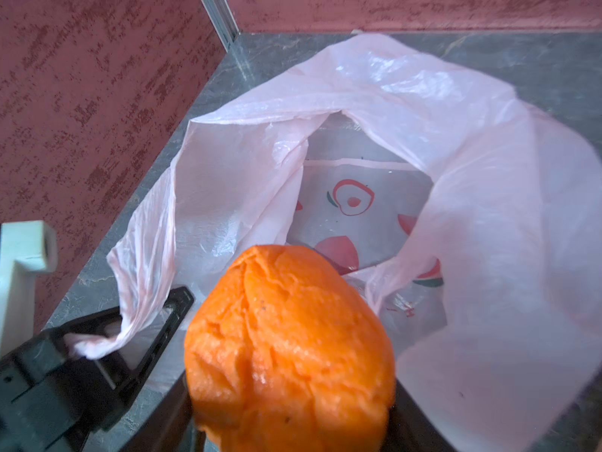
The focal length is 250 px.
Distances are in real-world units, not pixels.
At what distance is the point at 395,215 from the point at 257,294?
0.843ft

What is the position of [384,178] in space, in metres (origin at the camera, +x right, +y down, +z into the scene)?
(0.102, -0.055, 0.325)

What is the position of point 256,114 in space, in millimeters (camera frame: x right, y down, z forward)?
(-32, -74, 178)

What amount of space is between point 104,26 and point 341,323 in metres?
0.55

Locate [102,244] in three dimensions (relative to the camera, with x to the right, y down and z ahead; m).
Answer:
(-0.346, 0.030, 0.415)

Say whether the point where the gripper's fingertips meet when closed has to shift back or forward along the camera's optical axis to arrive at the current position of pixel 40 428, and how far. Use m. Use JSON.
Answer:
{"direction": "forward", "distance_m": 0.021}

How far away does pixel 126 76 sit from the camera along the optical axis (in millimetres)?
425

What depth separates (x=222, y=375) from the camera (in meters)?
0.07

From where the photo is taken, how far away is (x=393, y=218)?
30.3cm

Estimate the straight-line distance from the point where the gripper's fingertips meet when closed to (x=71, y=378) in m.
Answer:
0.13

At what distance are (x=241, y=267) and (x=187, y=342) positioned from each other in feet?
0.09

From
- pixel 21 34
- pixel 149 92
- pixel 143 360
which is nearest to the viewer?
pixel 143 360

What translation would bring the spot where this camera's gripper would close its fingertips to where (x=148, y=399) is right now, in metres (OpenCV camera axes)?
(-0.173, 0.145, 0.198)

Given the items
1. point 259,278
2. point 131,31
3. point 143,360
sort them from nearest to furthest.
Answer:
1. point 259,278
2. point 143,360
3. point 131,31

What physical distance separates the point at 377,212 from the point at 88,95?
0.48m

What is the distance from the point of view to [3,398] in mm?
111

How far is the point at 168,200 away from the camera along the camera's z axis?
0.447 ft

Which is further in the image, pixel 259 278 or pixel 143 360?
pixel 143 360

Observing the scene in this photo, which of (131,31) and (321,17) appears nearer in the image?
(131,31)

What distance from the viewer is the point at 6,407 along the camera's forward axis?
111 mm

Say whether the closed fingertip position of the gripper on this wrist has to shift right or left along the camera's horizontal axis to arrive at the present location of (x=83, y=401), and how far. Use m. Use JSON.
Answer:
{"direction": "left", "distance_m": 0.114}

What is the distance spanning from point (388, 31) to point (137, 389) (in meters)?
0.55

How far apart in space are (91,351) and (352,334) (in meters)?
0.16

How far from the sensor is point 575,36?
1.094 feet

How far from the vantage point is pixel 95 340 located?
14.5 centimetres

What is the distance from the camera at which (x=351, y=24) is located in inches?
17.97

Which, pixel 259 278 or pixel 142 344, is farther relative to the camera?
pixel 142 344
